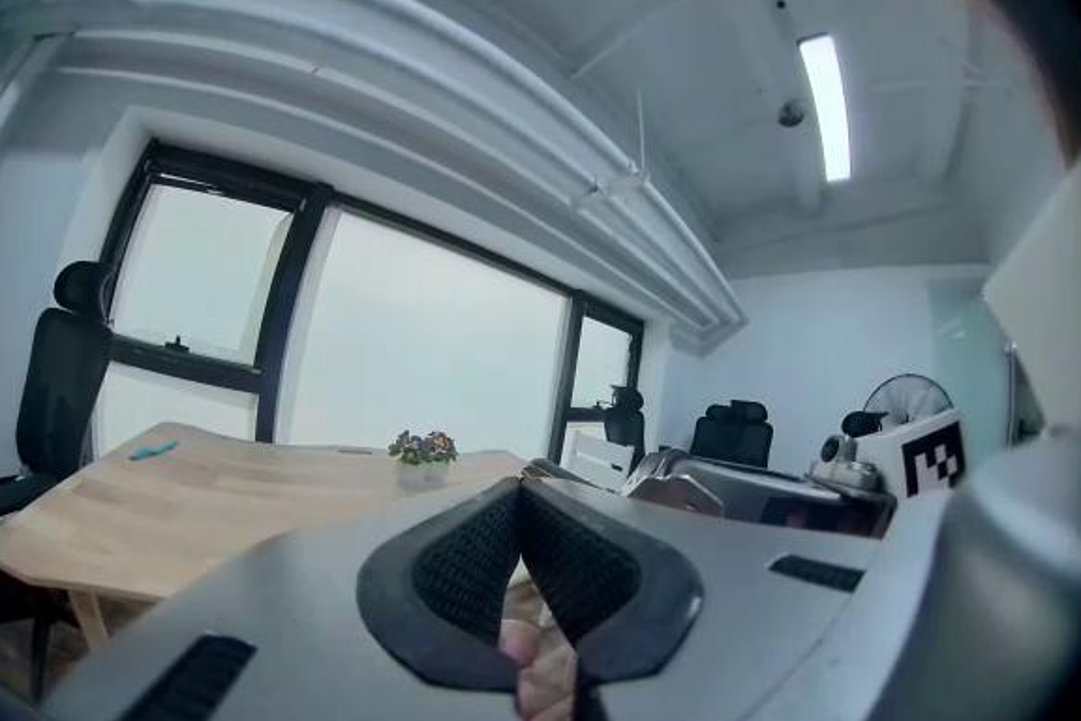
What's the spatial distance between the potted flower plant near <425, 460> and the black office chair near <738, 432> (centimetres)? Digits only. 247.0
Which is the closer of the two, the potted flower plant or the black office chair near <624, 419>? potted flower plant
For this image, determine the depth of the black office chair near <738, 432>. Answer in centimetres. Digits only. 192.2
